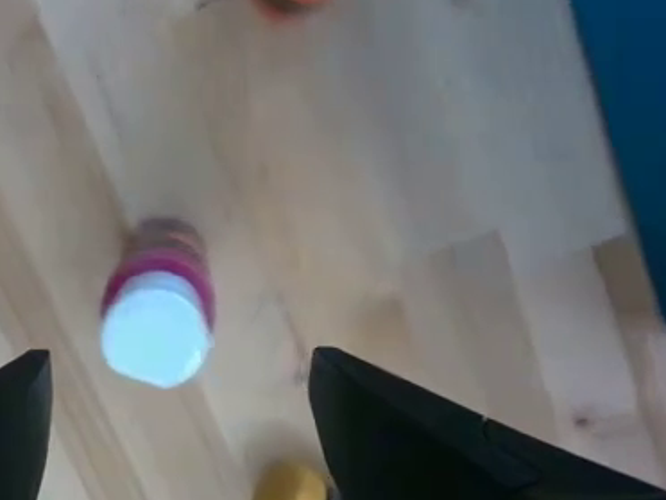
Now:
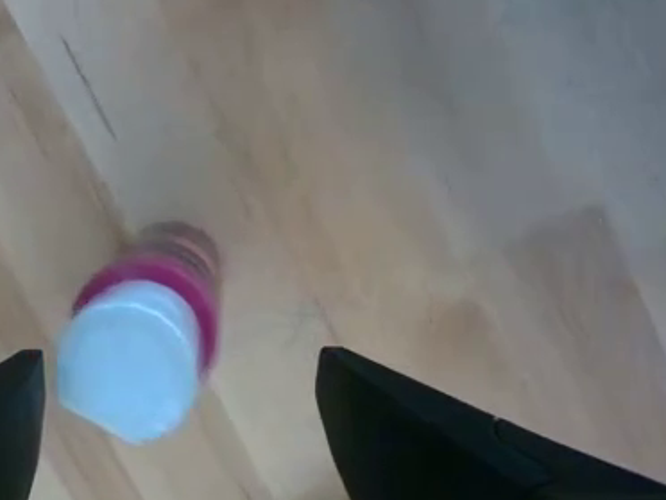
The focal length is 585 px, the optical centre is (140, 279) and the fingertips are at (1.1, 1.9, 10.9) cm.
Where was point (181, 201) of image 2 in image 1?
[175, 200]
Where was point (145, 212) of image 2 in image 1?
[144, 207]
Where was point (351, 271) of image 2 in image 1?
[306, 268]
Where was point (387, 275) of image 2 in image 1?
[333, 272]
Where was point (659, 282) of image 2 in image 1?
[537, 292]
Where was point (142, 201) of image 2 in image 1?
[142, 198]
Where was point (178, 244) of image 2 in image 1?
[173, 238]
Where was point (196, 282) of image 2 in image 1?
[199, 273]
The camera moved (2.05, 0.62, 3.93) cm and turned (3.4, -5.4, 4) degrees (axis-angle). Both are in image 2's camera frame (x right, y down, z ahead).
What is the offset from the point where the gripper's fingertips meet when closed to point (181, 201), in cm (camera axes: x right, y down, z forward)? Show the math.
Same point in image 1: (175, 200)
Lens distortion: small
With the camera's turn undone = (175, 200) rotated by (-3.4, 5.4, -4) degrees = (226, 230)
Shift in x = 226 - 181 = 45 px
Pixels from centre = 226 - 140 = 86 px
Depth = (focal length · move right - pixels from centre · move ahead) / shift = (585 · 2.05 - 86 · 3.93) / 45 = (1199.25 - 337.98) / 45 = 861.27 / 45 = 19.1 cm
Right of the camera = (x - centre x) · depth / focal length = (181 - 140) · 19.1 / 585 = 1.3 cm
Down from the camera = (y - centre y) · depth / focal length = (201 - 279) · 19.1 / 585 = -2.5 cm
From the fingertips = (right, down, depth) - fingertips = (1.3, -2.5, 19.1) - (1.1, 1.9, 10.9) = (0.2, -4.4, 8.2) cm
Between the fingers? no
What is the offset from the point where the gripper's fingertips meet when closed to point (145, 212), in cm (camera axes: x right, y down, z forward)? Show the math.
Same point in image 1: (144, 207)
Lens distortion: small
With the camera's turn undone = (144, 207) rotated by (-3.4, 5.4, -4) degrees = (195, 240)
Shift in x = 195 - 145 = 50 px
Pixels from centre = 195 - 140 = 55 px
Depth = (focal length · move right - pixels from centre · move ahead) / shift = (585 · 2.05 - 55 · 3.93) / 50 = (1199.25 - 216.15) / 50 = 983.1 / 50 = 19.7 cm
Right of the camera = (x - centre x) · depth / focal length = (145 - 140) · 19.7 / 585 = 0.2 cm
Down from the camera = (y - centre y) · depth / focal length = (212 - 279) · 19.7 / 585 = -2.3 cm
From the fingertips = (right, down, depth) - fingertips = (0.2, -2.3, 19.7) - (1.1, 1.9, 10.9) = (-0.9, -4.2, 8.8) cm
Between the fingers? no
